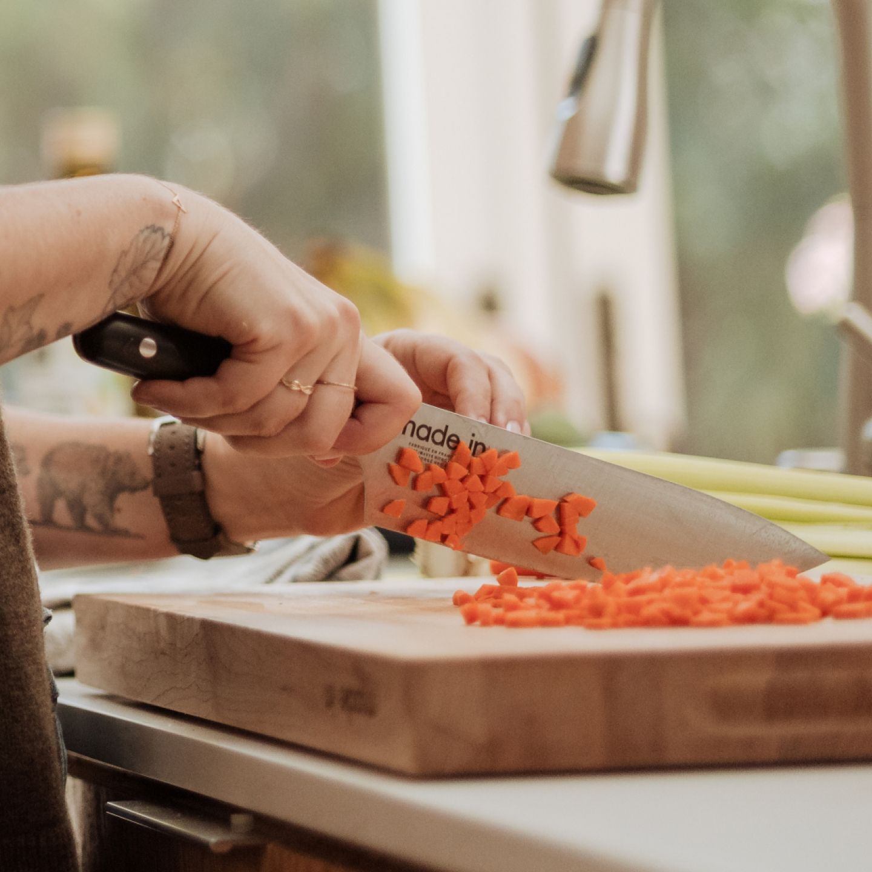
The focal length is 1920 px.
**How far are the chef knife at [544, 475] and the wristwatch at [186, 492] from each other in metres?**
0.191

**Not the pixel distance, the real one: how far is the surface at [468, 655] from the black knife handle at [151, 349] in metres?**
0.180

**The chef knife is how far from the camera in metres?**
0.823

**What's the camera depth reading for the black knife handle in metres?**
0.723

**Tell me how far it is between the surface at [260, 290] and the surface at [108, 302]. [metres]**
0.057

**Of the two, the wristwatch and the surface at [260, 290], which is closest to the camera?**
surface at [260, 290]

